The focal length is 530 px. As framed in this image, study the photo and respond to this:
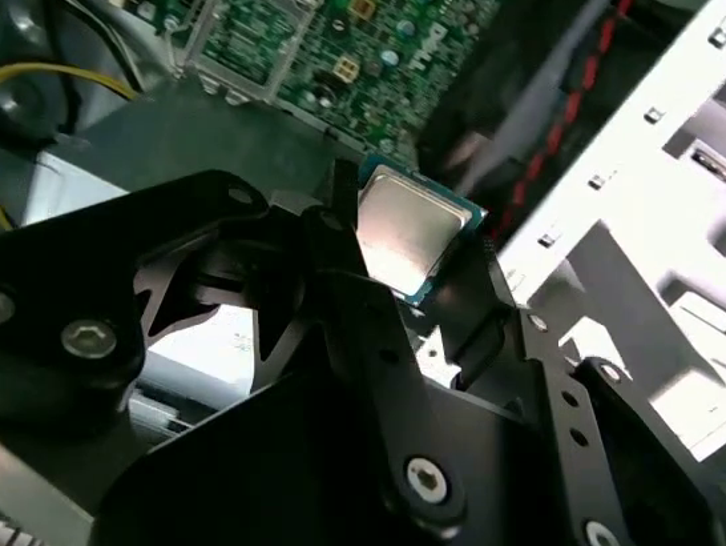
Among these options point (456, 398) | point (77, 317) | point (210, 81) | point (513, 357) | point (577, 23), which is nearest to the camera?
point (77, 317)

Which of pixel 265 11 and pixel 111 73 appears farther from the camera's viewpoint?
pixel 111 73

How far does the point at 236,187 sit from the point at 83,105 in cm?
25.6

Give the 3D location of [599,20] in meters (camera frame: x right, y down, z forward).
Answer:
(0.063, -0.067, 0.137)

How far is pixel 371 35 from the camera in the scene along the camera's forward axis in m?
0.273

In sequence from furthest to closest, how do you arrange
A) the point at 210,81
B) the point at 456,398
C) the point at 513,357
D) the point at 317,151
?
the point at 317,151 → the point at 210,81 → the point at 513,357 → the point at 456,398

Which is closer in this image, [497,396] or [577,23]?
[497,396]

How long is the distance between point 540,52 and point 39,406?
6.70 inches

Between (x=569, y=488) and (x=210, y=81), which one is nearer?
(x=569, y=488)

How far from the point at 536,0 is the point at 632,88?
0.076 meters

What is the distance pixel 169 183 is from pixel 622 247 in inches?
12.67

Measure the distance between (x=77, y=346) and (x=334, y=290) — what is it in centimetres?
3.9

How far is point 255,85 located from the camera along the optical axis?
271 mm

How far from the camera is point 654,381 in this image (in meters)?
0.233

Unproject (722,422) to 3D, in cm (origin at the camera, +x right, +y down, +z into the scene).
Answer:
(30.3, 12.6, 44.1)

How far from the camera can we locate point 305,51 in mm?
279

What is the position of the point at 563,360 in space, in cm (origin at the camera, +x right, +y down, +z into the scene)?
(4.4, 1.9, 11.5)

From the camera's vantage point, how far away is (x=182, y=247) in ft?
0.298

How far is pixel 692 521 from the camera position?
0.087 metres

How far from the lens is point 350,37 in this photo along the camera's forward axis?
275 mm

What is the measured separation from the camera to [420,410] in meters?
0.073

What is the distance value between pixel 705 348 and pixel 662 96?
32.6 centimetres

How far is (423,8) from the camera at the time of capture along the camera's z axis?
26.6 cm
